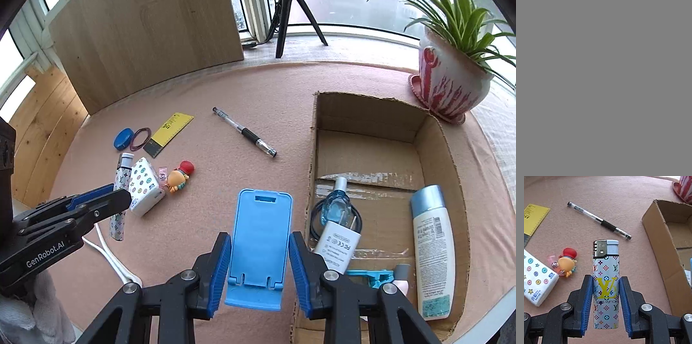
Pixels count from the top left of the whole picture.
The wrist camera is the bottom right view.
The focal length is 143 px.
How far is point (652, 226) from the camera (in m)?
0.28
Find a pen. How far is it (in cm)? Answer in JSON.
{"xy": [599, 220], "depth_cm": 27.9}
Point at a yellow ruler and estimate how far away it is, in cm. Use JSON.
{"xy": [527, 224], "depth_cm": 23.6}
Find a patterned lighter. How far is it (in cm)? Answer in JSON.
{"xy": [605, 283], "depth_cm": 11.3}
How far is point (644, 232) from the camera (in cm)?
30.6
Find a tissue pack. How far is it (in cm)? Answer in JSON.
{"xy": [529, 276], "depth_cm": 16.7}
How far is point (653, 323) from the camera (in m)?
0.06
